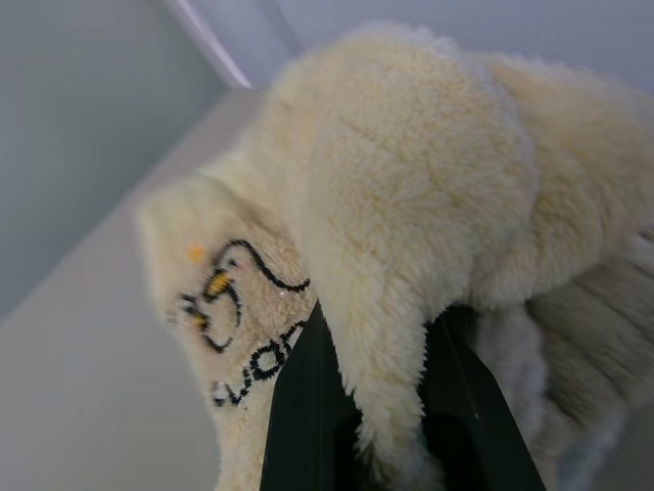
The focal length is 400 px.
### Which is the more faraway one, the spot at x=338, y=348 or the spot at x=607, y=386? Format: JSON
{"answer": "spot at x=607, y=386"}

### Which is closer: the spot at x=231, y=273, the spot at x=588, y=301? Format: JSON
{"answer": "spot at x=588, y=301"}

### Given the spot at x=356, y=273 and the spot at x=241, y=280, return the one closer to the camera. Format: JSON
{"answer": "spot at x=356, y=273"}

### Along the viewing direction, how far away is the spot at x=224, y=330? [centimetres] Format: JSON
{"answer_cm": 11.3}

